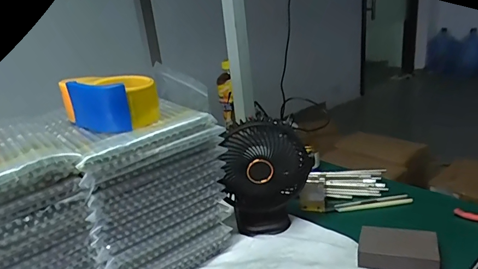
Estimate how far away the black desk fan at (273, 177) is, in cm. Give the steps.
Edges: (269, 117), (269, 234)
Actual size: about 18.4 cm
Apparent size = 234 - 117 = 117 px
Focal length: about 400 px
Depth = focal length * actual size / apparent size = 400 * 18.4 / 117 = 62.9 cm
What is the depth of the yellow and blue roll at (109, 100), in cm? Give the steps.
Edges: (63, 105), (159, 102)
Actual size: about 12.9 cm
Apparent size = sqrt((159 - 63)^2 + (105 - 102)^2) = 96 px
Depth = focal length * actual size / apparent size = 400 * 12.9 / 96 = 53.8 cm
